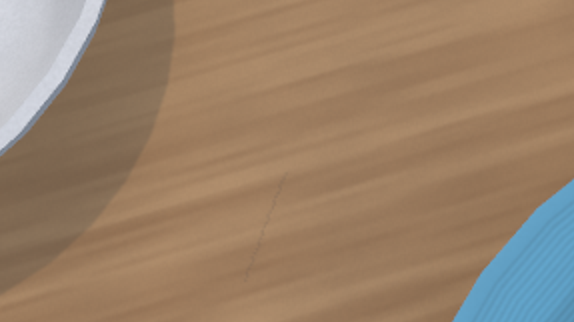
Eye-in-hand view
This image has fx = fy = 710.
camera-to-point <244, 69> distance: 17cm.
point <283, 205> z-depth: 16cm.
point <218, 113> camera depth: 17cm.
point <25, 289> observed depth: 17cm.
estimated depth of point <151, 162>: 17cm.
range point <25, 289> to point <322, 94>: 8cm.
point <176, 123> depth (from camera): 17cm.
